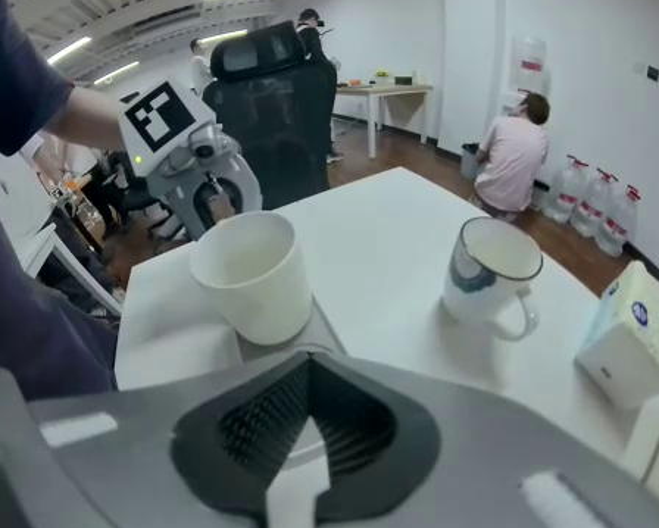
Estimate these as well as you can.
The range offset of pixel <314, 347> beyond the mug at pixel <492, 272> is 5.2 centimeters.
The camera's distance to pixel <439, 309> comes out to 23.5 centimeters.
A straight line from pixel <458, 169> to pixel <355, 299> would be 236.6 centimeters long.
Measured from the camera, pixel <458, 169> is 198.3 centimeters away.
Comparing pixel <284, 324> and pixel <146, 231>, the more distant object is pixel <146, 231>.
